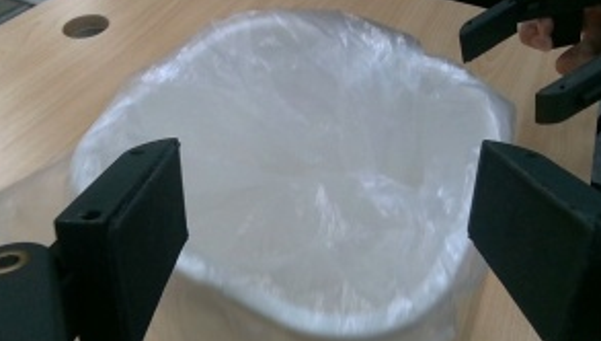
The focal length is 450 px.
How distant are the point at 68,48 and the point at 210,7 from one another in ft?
0.526

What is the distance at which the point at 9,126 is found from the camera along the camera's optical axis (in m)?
0.383

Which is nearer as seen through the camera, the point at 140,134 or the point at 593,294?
the point at 593,294

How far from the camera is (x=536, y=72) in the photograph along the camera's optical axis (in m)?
0.440

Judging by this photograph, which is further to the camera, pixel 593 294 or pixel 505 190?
pixel 505 190

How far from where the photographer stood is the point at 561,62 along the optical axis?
11.74 inches

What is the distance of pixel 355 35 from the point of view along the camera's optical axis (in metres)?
0.183

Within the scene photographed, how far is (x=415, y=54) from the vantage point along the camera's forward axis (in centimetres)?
17.8

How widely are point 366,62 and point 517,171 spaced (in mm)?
105

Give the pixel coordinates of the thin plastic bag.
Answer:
(310, 161)

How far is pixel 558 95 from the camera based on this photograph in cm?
21.2

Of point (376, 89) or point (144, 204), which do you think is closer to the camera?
point (144, 204)

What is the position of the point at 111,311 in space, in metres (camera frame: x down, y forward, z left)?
(0.024, 0.075, 0.032)

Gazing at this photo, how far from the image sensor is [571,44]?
0.984 feet

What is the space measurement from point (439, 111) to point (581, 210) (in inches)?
3.95

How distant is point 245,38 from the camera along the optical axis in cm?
18.8

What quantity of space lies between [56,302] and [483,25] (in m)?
0.277

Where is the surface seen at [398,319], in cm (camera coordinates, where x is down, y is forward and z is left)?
(3.7, 10.8, -2.4)
